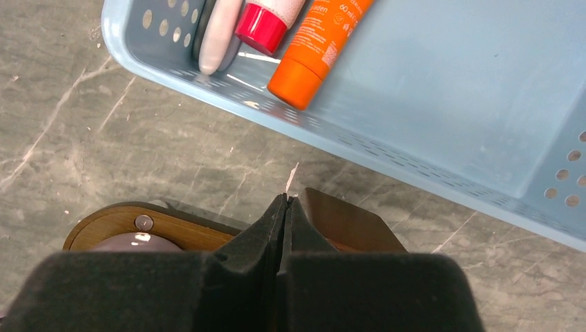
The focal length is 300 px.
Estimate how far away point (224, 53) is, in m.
0.189
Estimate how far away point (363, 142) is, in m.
0.183
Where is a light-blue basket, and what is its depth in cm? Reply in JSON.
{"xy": [448, 106], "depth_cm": 21.7}
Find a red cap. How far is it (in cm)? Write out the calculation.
Location: (261, 29)
Opposite edges: (240, 18), (280, 40)
Size in pixels = √((280 - 240)² + (40 - 18)²) = 46 px
Physical size ≈ 2.6 cm
Distance = focal length · physical size / size in pixels = 300 · 2.6 / 46 = 17.0 cm
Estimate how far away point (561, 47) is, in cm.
21.1
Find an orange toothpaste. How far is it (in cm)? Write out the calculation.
Location: (334, 15)
Opposite edges: (298, 31), (337, 55)
Size in pixels = √((337 - 298)² + (55 - 31)²) = 46 px
Physical size ≈ 2.8 cm
Distance = focal length · physical size / size in pixels = 300 · 2.8 / 46 = 18.3 cm
